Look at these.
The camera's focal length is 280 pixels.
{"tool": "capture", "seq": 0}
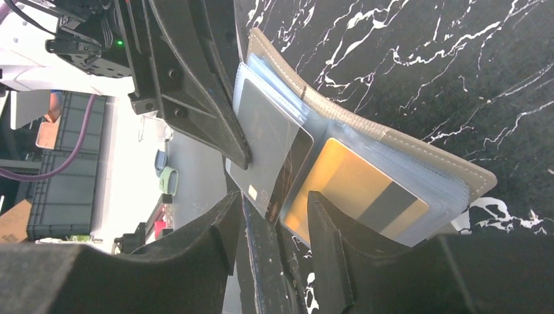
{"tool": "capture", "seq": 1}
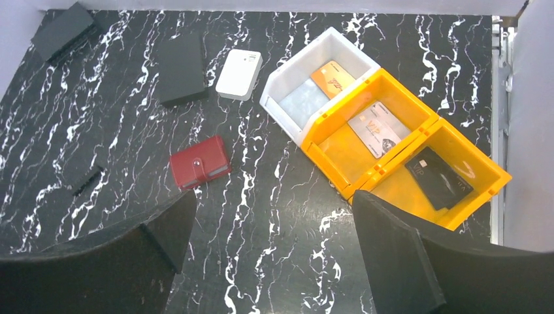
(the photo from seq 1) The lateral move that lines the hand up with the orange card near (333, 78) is 12 centimeters right.
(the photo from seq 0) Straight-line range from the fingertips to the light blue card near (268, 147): 3 centimeters.
